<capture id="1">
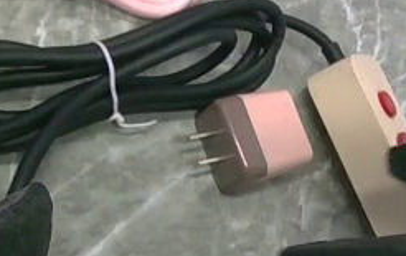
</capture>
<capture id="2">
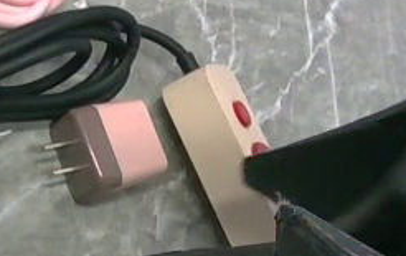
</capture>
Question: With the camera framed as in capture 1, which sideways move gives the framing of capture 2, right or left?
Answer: right

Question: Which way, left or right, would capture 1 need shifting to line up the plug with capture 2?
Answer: left

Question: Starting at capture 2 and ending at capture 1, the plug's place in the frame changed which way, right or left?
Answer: right

